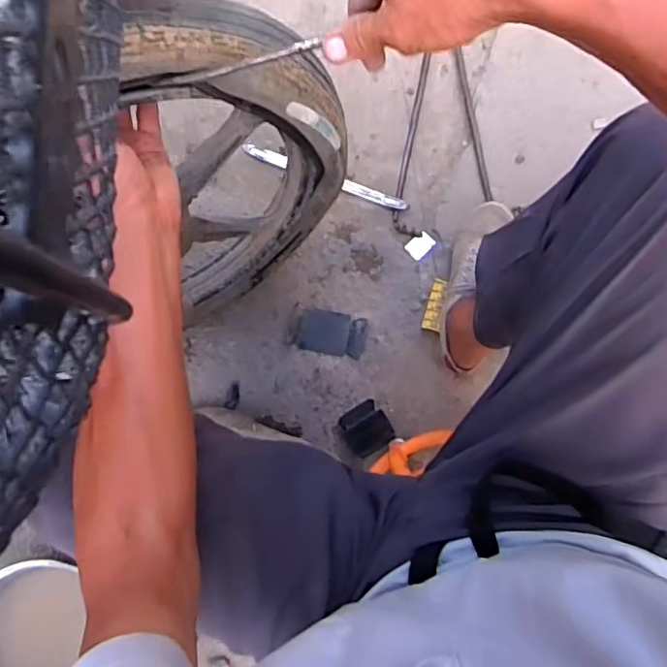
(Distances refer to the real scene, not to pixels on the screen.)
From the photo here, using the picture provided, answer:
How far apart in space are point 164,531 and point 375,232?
24.53 inches

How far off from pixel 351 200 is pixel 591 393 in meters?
0.54

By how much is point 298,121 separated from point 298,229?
24.2 centimetres

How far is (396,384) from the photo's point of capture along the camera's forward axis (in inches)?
35.51

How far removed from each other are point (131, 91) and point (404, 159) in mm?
551

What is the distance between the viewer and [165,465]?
0.41 metres

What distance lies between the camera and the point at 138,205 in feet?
1.38

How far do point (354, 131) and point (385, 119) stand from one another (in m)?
0.05

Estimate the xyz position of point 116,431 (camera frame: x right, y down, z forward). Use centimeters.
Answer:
(-15.9, 7.2, 40.3)

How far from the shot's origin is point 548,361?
1.640ft

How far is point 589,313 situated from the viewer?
1.531 feet

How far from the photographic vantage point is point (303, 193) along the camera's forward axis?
72.0cm

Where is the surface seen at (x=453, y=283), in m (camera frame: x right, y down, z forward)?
(0.184, -0.077, 0.846)

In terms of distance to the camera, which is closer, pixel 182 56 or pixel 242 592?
pixel 182 56

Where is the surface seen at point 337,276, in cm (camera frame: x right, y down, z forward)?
(0.7, -9.3, 90.1)

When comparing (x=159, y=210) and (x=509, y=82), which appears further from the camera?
(x=509, y=82)

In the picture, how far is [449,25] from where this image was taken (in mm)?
321

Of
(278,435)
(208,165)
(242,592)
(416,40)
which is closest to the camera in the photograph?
(416,40)

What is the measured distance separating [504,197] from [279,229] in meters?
0.37

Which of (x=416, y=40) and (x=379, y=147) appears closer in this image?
(x=416, y=40)

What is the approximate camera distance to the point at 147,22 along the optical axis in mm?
400

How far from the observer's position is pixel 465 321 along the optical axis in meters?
0.80

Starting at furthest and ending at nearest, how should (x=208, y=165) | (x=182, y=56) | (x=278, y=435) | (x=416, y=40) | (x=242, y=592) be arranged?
(x=278, y=435), (x=208, y=165), (x=242, y=592), (x=182, y=56), (x=416, y=40)
